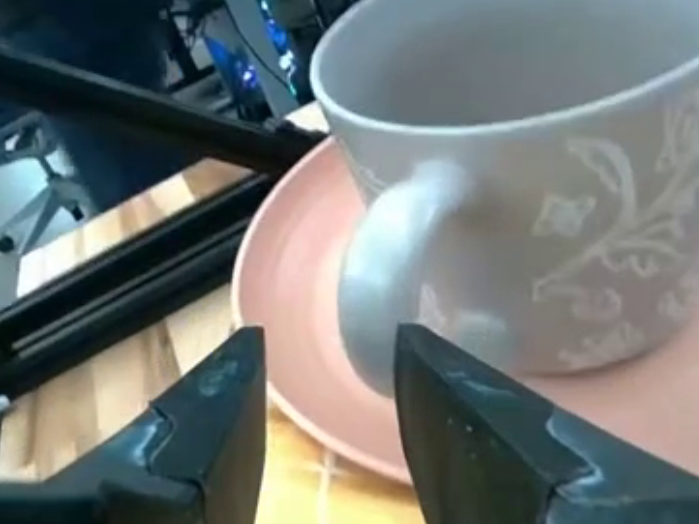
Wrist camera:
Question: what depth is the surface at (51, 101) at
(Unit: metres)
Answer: 0.26 m

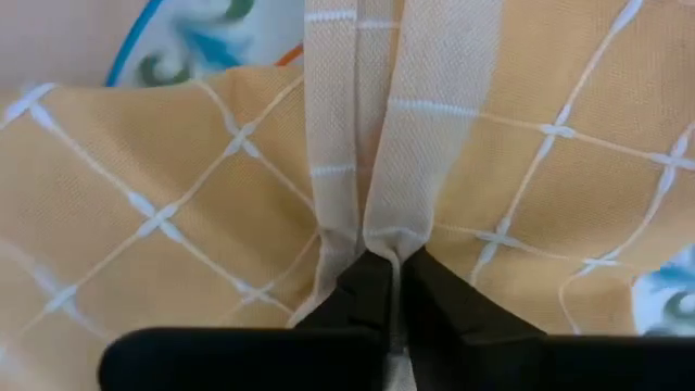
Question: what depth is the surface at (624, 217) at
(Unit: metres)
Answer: 0.10 m

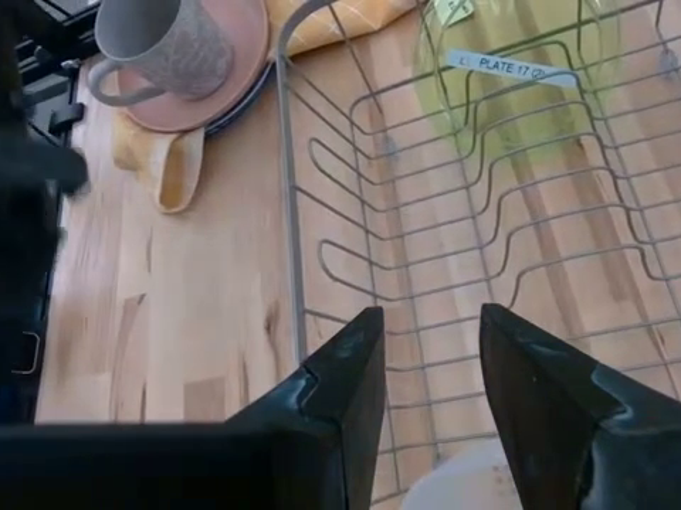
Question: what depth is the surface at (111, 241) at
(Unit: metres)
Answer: 0.54 m

